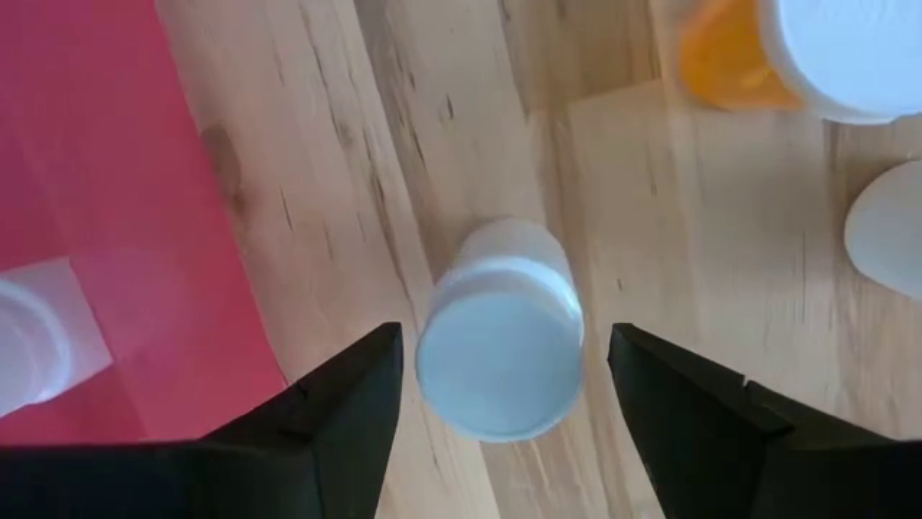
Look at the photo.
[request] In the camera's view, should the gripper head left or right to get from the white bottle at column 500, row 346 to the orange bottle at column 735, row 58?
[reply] right
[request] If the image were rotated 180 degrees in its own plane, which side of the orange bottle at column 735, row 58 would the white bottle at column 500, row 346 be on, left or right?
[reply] right
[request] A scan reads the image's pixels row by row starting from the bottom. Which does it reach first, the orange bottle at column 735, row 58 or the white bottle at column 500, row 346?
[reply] the white bottle
